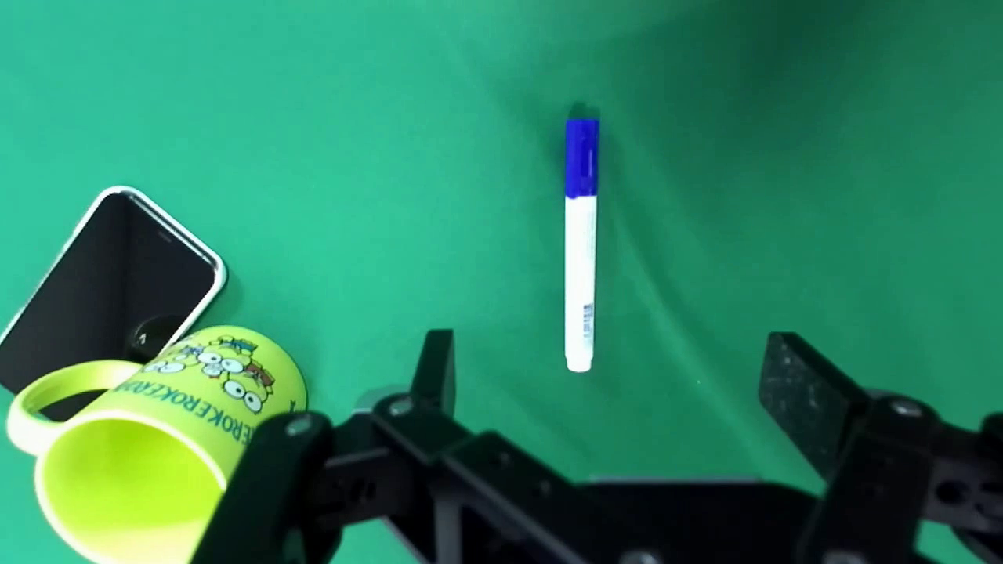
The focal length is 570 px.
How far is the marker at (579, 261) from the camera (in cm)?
30.3
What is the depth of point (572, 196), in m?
0.285
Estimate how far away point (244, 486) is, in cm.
9.2
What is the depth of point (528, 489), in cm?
8.5
